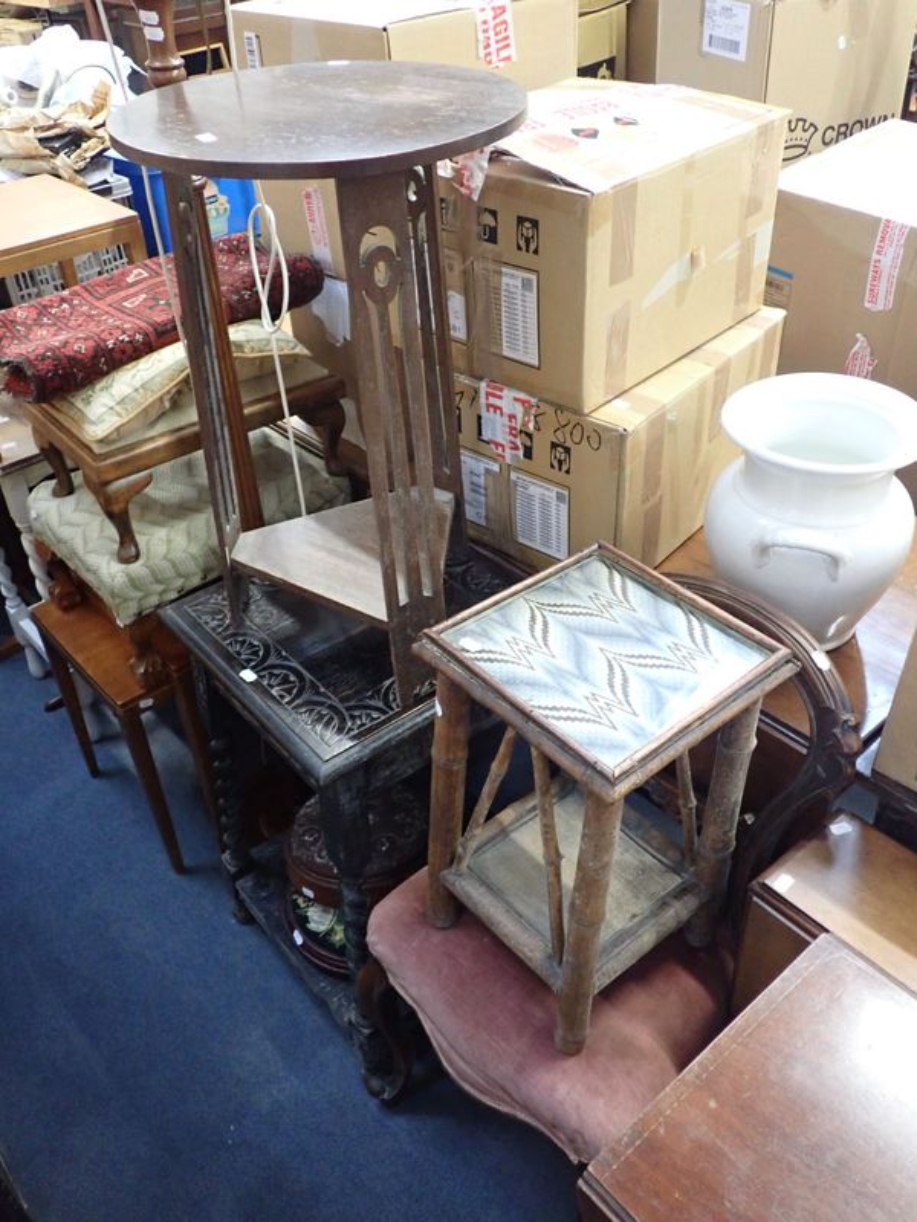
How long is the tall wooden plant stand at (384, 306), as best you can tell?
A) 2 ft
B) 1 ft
A)
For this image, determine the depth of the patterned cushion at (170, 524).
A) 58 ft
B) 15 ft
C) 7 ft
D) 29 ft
C)
